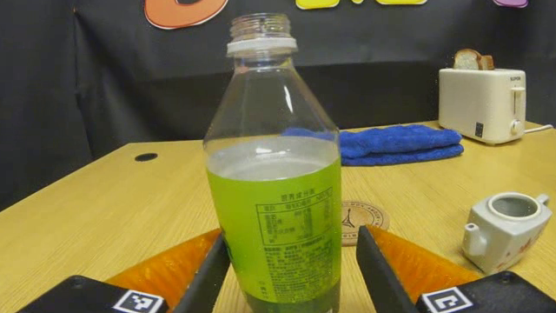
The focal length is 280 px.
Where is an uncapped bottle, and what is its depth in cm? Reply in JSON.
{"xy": [276, 183], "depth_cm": 10.5}
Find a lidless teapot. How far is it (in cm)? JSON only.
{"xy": [505, 229], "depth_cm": 12.7}
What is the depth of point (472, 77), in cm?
44.7
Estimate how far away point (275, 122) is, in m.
0.111
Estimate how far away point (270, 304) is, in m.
0.116
